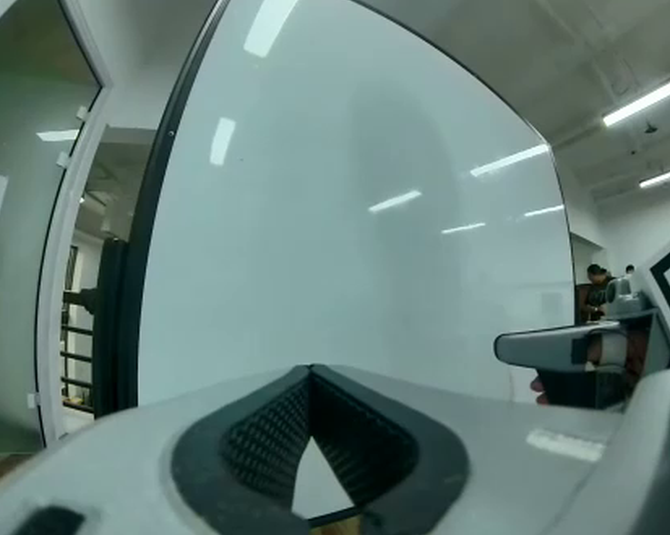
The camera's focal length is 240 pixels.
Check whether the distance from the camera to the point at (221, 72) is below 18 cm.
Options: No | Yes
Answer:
No
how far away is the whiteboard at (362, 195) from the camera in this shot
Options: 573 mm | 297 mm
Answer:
297 mm
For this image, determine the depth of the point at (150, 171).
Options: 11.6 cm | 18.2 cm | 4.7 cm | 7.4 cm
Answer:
18.2 cm
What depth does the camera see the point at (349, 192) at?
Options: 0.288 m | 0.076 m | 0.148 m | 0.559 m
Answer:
0.288 m
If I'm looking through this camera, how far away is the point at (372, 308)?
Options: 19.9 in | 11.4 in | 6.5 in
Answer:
11.4 in
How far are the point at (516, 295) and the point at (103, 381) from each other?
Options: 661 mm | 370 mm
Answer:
661 mm
